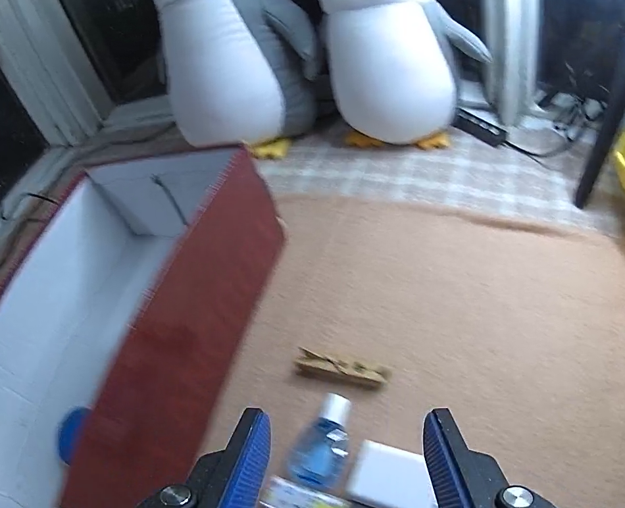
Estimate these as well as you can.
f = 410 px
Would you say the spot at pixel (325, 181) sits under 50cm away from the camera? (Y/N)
Y
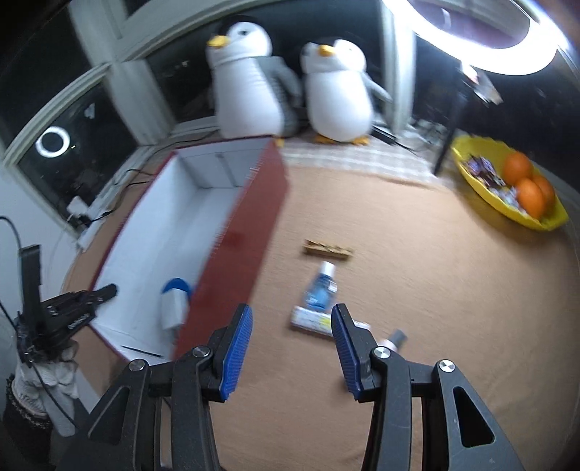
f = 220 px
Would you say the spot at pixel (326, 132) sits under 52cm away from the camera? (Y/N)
Y
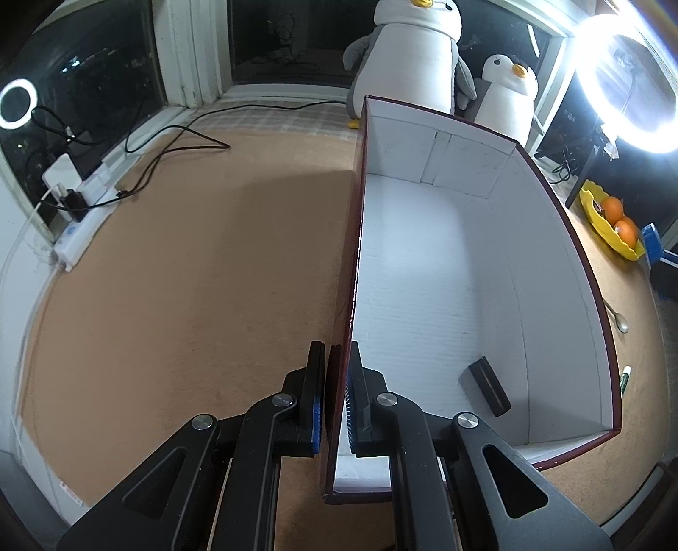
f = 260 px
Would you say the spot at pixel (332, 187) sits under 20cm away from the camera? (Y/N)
N
